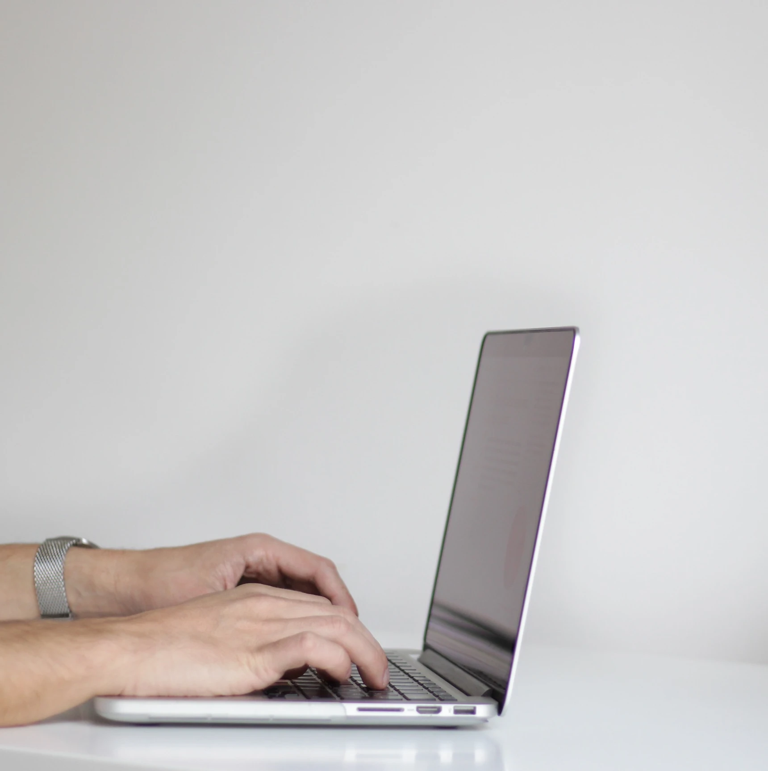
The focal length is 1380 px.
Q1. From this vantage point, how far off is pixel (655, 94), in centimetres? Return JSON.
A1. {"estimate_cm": 101.9}

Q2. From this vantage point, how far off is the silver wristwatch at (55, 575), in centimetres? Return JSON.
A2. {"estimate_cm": 89.4}

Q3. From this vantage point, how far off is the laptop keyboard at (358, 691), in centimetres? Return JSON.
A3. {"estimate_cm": 70.0}

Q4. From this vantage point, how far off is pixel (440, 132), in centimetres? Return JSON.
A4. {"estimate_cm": 107.1}

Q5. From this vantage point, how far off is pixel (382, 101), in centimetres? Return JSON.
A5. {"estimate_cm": 108.5}

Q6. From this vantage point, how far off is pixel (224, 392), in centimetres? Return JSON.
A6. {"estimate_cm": 111.2}

